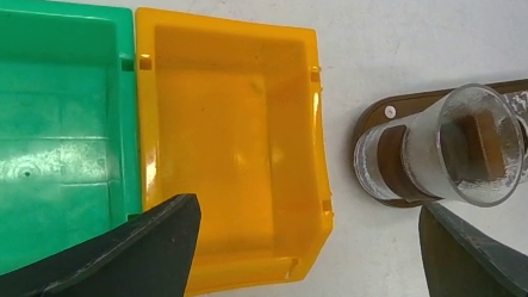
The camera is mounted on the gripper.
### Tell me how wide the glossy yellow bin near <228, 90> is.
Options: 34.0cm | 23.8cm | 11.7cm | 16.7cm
11.7cm

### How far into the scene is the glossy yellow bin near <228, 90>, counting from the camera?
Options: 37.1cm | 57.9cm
37.1cm

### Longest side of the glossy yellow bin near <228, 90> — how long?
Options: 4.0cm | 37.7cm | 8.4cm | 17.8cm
17.8cm

